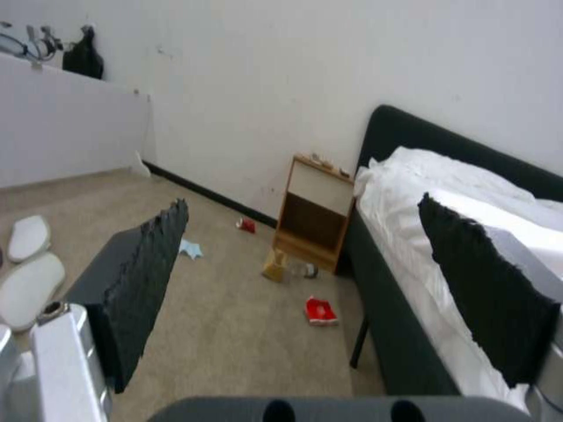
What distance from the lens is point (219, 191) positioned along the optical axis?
202.7 cm

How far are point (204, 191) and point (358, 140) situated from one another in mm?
1097

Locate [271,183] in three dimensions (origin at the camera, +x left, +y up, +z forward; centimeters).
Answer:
(7.5, 14.3, 198.6)

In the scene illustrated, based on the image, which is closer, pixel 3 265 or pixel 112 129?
pixel 3 265

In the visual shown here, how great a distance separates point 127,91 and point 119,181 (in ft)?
1.40

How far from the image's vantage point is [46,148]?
1.29 m

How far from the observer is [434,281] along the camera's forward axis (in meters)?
0.58

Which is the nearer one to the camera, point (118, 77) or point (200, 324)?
point (200, 324)

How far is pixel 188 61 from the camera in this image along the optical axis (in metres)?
1.95

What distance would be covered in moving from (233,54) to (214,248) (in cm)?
104.0

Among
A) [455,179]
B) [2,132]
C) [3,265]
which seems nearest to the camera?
[3,265]

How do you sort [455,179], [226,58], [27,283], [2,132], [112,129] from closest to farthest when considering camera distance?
[27,283]
[2,132]
[455,179]
[112,129]
[226,58]

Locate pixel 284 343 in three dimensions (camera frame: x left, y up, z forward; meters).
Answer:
(-0.008, -0.359, 1.020)

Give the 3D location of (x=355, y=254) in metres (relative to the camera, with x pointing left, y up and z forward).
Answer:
(-0.350, -0.155, 1.347)

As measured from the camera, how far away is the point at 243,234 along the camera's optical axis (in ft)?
5.61

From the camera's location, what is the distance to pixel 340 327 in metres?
1.24

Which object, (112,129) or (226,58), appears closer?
(112,129)

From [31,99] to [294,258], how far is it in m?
1.35

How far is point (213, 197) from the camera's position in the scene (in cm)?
203.1

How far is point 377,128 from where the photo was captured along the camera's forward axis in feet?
5.98

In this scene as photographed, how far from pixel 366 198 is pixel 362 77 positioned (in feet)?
2.70

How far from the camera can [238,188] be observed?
2.01m

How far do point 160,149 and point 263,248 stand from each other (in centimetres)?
98.0
